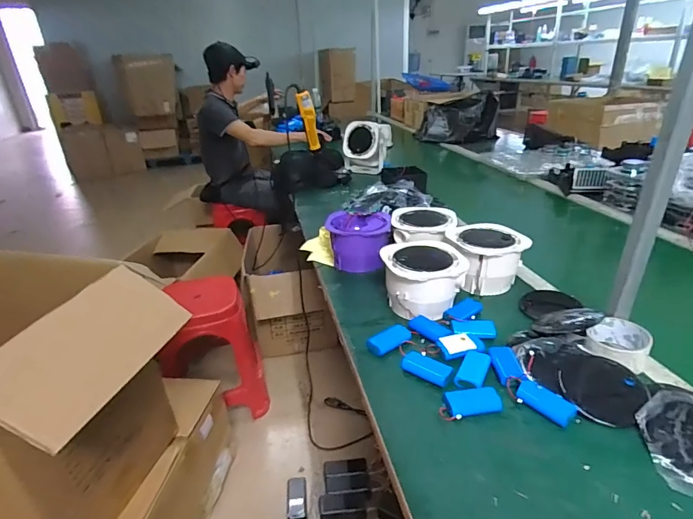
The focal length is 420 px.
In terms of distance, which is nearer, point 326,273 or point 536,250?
point 326,273

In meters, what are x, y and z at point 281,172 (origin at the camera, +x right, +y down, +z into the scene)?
(-0.236, -0.320, 1.540)

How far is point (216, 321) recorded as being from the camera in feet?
4.832

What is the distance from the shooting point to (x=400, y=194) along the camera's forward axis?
1.124m

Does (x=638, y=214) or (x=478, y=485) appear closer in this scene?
(x=478, y=485)

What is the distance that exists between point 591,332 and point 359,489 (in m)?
0.905

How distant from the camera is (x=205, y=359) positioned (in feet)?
6.135

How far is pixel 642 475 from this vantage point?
1.487ft

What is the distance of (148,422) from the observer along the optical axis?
96.1 cm

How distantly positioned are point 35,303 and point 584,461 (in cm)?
118.1

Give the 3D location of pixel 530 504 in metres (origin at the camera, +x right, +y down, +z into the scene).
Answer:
(0.190, 0.254, 0.432)

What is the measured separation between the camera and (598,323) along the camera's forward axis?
0.650m

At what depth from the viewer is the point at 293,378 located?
175.6 centimetres

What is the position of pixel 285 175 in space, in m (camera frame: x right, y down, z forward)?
(-0.218, -0.304, 1.514)

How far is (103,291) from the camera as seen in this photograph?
2.864ft

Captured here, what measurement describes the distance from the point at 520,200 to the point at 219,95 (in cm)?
184.9

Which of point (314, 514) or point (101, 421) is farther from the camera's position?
point (314, 514)

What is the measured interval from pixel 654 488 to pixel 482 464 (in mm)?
174

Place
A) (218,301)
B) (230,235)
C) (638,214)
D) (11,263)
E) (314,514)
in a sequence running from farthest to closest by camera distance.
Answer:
(230,235) > (218,301) > (314,514) > (11,263) > (638,214)

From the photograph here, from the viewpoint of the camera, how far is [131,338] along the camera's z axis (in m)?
1.102

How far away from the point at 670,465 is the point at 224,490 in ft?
3.873

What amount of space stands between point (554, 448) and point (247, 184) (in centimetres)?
226.4

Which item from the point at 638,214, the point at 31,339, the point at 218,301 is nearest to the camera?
the point at 638,214
